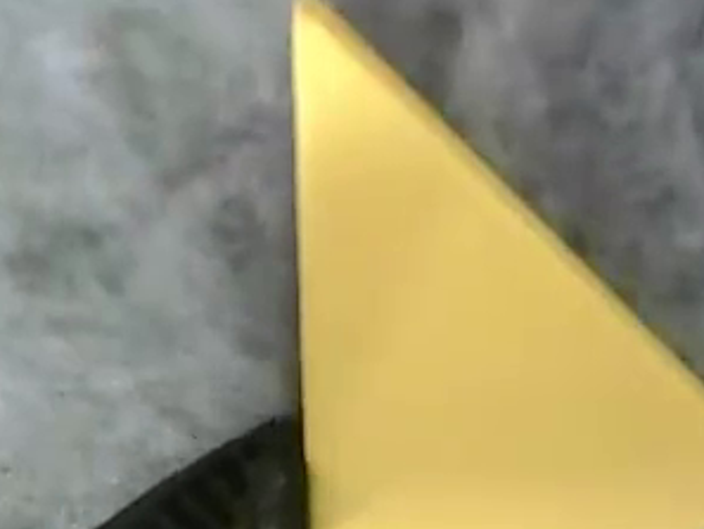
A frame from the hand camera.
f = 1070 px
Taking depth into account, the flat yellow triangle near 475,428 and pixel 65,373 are 45 mm apart.
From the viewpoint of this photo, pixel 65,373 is 119 mm away.
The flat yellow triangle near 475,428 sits 110 mm from the camera.
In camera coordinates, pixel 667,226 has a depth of 107 mm.
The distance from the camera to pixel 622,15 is 99 mm.
